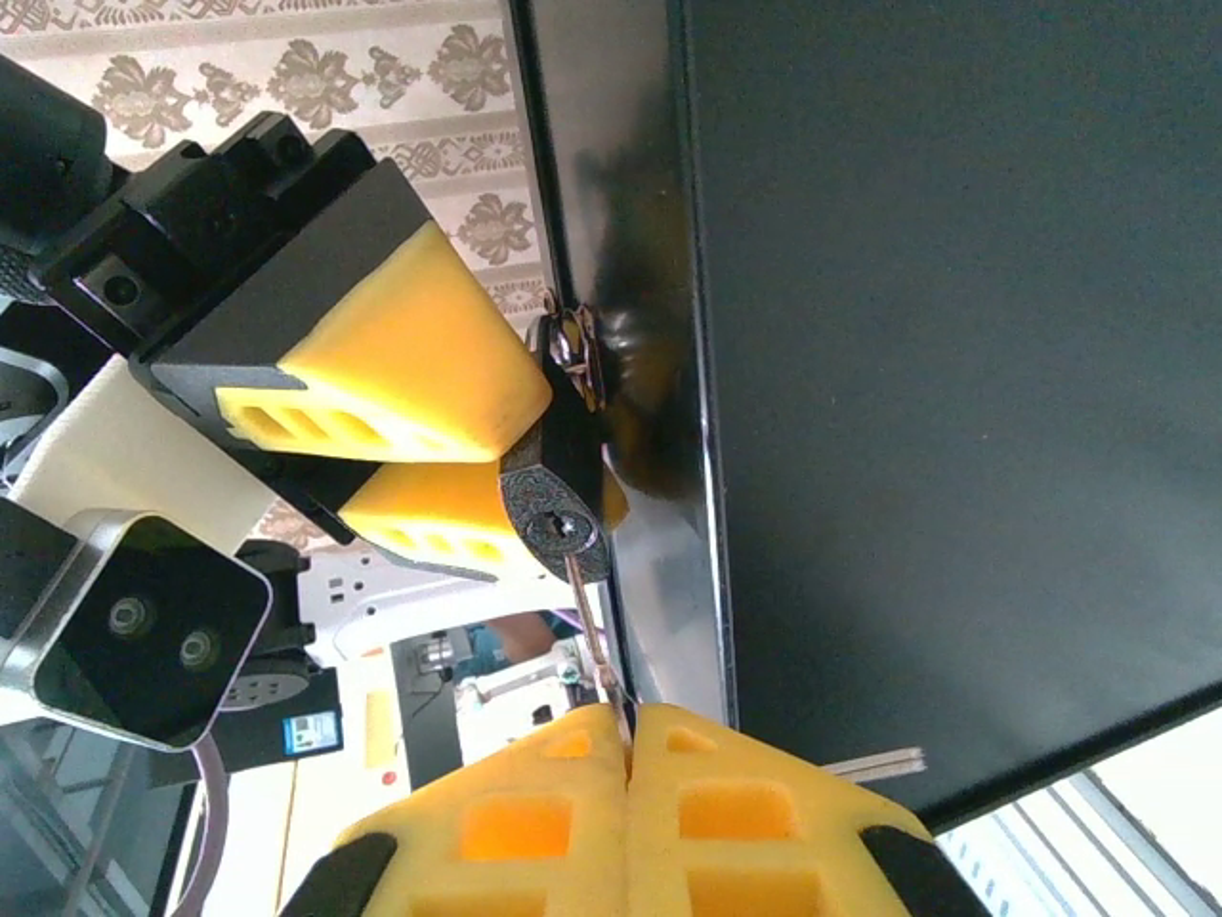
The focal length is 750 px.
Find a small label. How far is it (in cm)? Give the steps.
Position in the image: (308, 734)
Opposite edges: (285, 737), (337, 728)
Apparent span = √((337 − 285)² + (737 − 728)²) = 53 px
Actual span ≈ 6.6 cm
Depth = focal length × actual span ÷ apparent span = 750 × 6.6 ÷ 53 = 93.4 cm
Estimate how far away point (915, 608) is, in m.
0.13
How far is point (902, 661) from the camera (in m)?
0.14
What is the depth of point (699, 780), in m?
0.07
